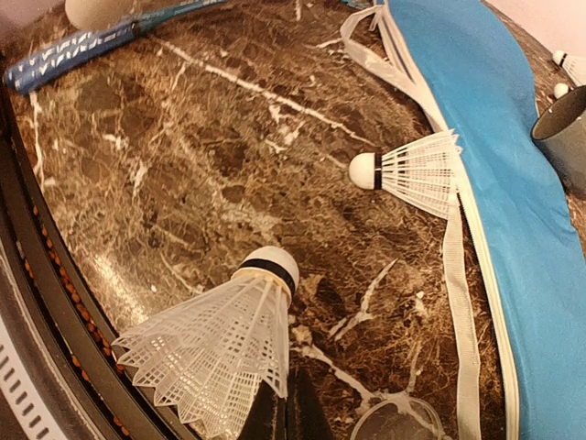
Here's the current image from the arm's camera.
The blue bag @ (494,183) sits 20.7 cm from the camera.
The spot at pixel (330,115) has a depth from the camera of 25.6 cm.
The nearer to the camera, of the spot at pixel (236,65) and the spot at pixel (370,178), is the spot at pixel (370,178).
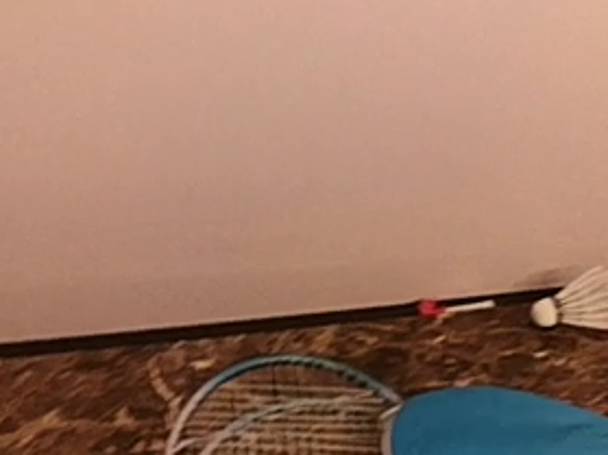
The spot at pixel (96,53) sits 47.3 cm from the camera.
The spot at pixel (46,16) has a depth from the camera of 44.7 cm.
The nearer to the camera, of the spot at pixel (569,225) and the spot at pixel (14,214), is the spot at pixel (14,214).
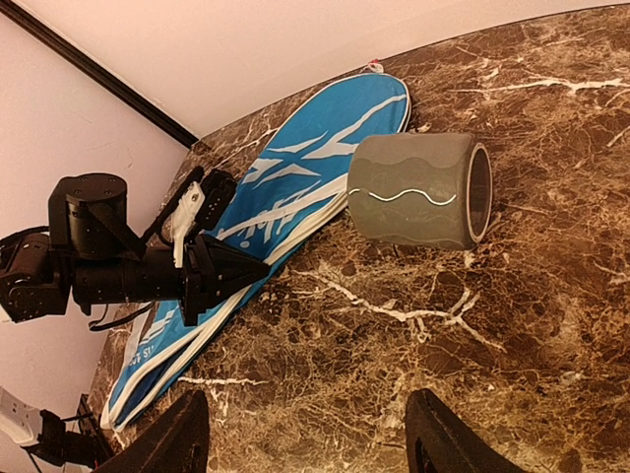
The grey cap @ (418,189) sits 20.7 cm from the camera.
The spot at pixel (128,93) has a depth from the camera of 73.3 cm.
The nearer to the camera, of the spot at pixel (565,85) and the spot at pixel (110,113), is the spot at pixel (565,85).
